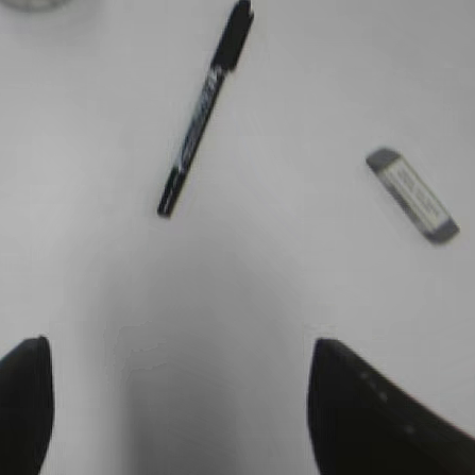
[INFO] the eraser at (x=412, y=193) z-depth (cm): 29.6
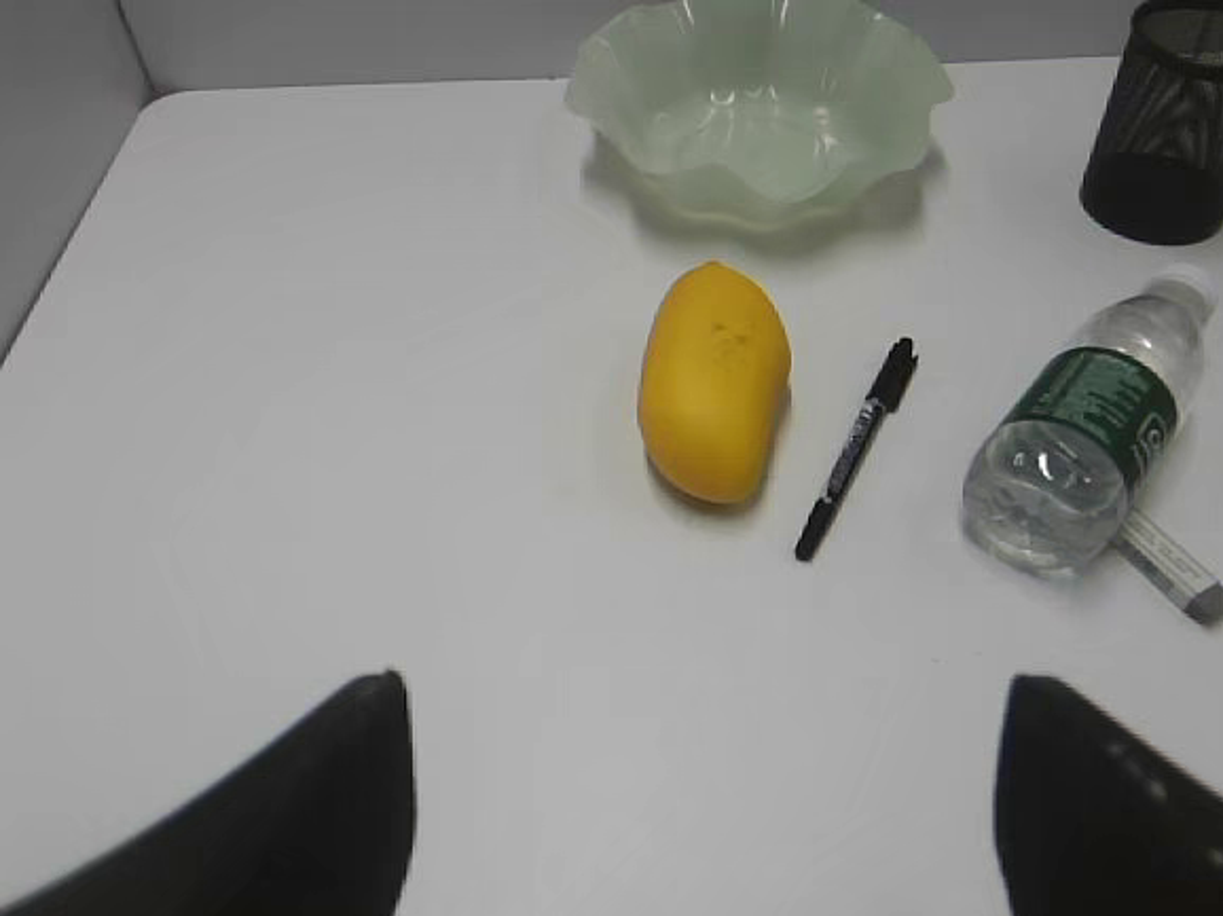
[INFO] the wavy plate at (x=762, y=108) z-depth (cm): 65.8
